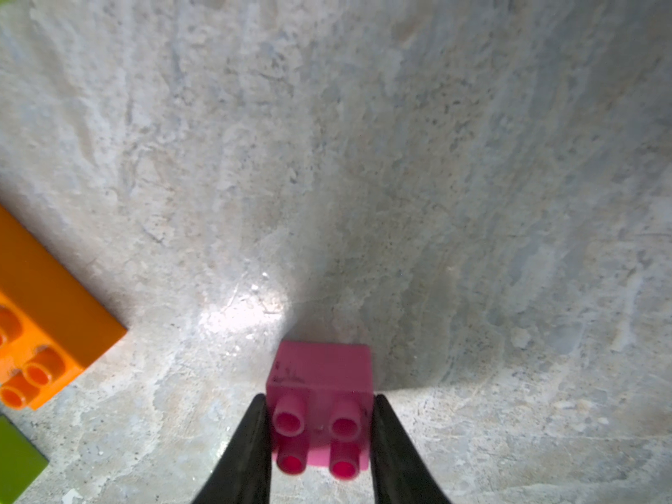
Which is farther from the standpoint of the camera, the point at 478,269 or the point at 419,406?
the point at 419,406

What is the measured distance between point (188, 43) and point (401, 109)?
0.058 metres

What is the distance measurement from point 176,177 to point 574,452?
172 mm

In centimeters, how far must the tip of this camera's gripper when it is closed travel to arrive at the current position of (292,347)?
2.1

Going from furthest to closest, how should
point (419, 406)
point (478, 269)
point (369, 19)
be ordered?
1. point (419, 406)
2. point (478, 269)
3. point (369, 19)

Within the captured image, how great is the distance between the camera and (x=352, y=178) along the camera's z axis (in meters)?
0.082

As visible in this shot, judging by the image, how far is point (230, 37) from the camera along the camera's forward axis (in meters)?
0.070

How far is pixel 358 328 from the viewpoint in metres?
0.099

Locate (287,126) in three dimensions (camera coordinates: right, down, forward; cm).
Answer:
(-1.4, -3.2, 7.7)

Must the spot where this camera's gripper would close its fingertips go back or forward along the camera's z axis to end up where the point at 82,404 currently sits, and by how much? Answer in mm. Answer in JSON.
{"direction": "forward", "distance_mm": 22}

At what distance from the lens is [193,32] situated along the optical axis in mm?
70

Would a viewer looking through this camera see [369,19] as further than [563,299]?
No

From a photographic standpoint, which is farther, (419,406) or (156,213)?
(419,406)

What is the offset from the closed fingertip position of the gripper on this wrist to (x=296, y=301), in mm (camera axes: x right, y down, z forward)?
(-8, -34, 1)

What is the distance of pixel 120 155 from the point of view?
0.081 meters

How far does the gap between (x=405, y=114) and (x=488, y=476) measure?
13.8 cm

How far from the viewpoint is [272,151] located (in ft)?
0.261

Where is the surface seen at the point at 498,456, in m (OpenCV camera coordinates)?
(0.065, 0.077, 0.120)

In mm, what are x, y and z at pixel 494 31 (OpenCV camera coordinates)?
(37, -49, 70)

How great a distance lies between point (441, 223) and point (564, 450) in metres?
0.103

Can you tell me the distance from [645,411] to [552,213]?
0.084 metres

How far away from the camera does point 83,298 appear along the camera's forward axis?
3.66 inches

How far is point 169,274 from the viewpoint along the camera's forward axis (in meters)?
0.095

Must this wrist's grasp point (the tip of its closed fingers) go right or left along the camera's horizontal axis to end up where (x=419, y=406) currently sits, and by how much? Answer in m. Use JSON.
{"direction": "right", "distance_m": 0.037}

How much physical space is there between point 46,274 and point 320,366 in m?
0.094

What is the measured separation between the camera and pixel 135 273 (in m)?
0.095

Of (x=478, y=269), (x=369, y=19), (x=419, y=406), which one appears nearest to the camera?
(x=369, y=19)
